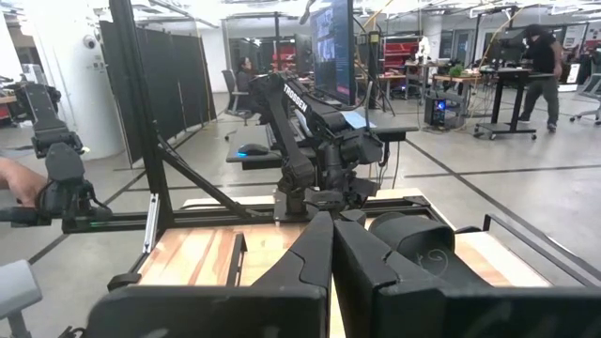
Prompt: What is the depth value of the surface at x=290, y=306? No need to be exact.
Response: 4 cm

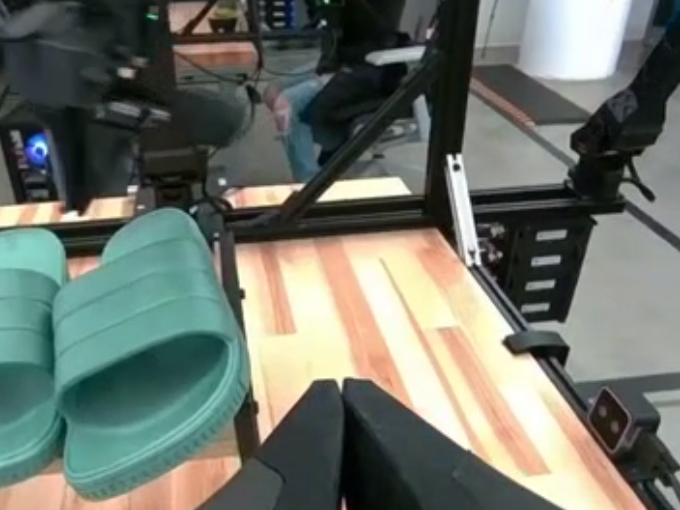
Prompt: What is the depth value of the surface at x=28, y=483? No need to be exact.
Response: 48 cm

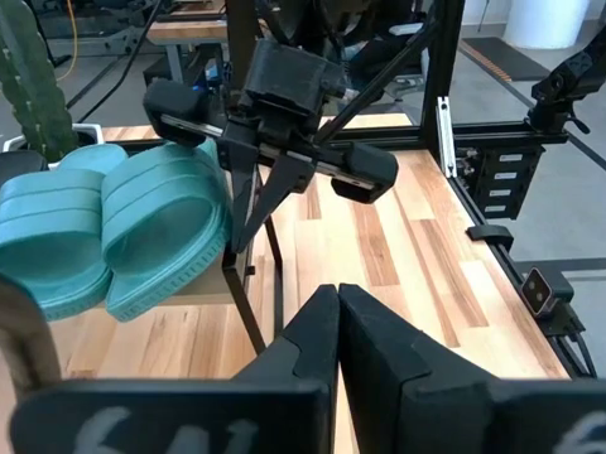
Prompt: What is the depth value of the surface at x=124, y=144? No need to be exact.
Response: 89 cm

